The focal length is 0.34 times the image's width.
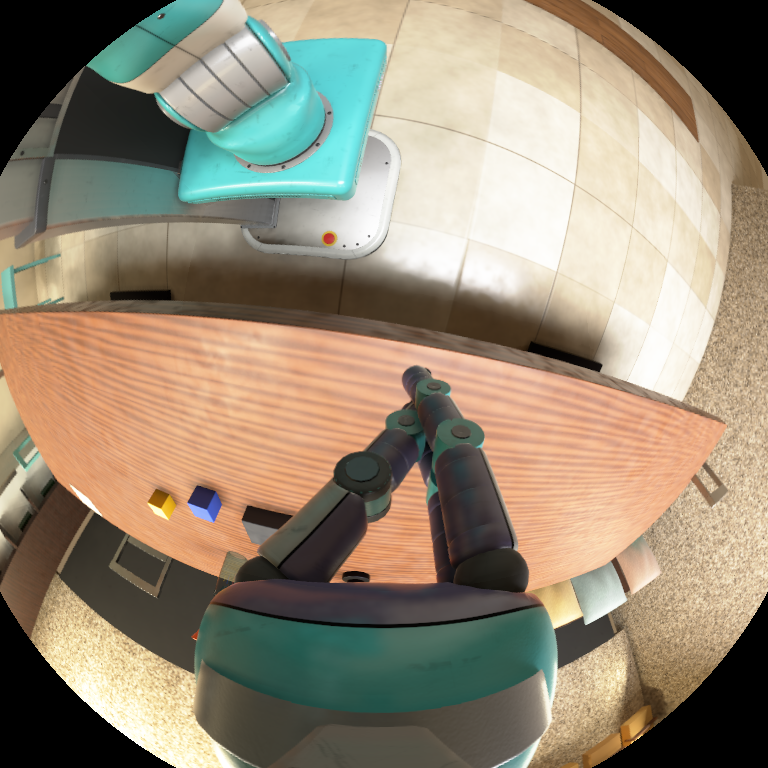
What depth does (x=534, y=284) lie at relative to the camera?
96.0 centimetres

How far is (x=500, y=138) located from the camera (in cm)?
64.9

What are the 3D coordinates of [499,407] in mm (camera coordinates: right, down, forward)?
(133, 27, 284)

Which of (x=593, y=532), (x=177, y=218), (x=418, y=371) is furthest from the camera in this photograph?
(x=593, y=532)

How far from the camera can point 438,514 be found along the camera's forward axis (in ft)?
0.238

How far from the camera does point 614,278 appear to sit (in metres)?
0.904

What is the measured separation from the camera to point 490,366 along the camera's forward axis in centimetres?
25.8

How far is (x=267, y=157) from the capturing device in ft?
0.680

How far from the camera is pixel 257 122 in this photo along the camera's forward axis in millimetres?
146

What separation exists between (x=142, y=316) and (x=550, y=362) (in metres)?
0.521

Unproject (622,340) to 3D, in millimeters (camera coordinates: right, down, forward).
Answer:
(1383, -252, 1069)

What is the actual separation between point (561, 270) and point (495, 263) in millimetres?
345

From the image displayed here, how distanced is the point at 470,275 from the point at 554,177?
0.639 meters

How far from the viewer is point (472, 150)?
692 millimetres

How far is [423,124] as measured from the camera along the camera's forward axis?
644 millimetres

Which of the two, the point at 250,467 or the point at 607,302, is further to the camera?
the point at 607,302

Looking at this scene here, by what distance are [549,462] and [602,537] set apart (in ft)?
2.245

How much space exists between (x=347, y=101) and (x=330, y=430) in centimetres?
43.3

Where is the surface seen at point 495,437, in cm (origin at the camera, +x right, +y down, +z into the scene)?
(14.0, 6.7, 30.6)

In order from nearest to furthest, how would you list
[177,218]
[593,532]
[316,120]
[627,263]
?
[316,120] → [177,218] → [593,532] → [627,263]

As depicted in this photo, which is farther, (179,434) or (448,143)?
(448,143)

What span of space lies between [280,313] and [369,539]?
40.9 centimetres

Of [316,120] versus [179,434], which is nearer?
[316,120]
